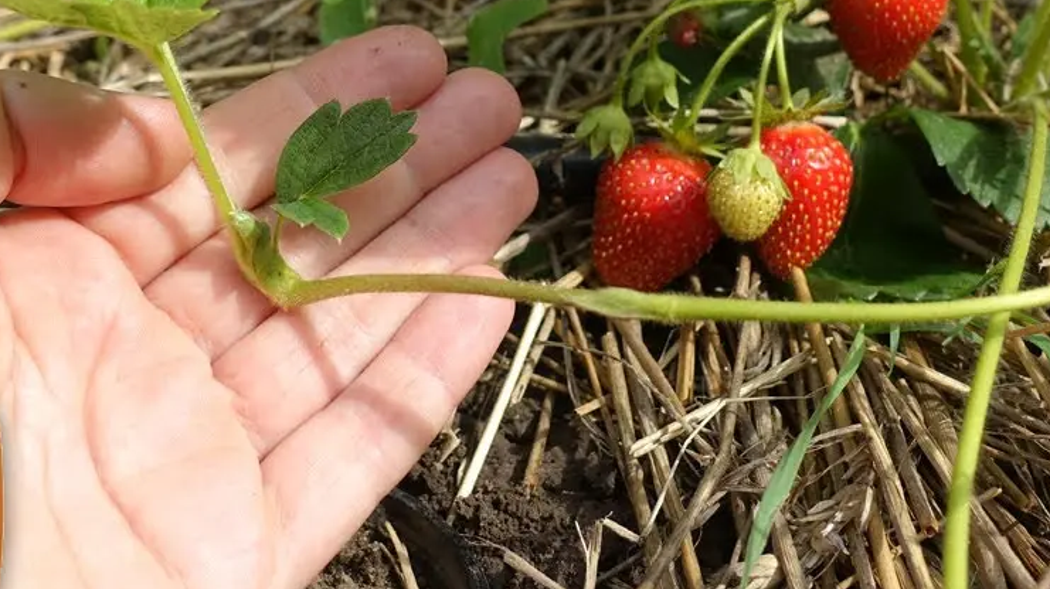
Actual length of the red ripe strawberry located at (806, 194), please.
0.028 m
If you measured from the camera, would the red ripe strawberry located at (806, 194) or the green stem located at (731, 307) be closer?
the green stem
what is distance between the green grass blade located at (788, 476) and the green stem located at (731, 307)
0.033 m
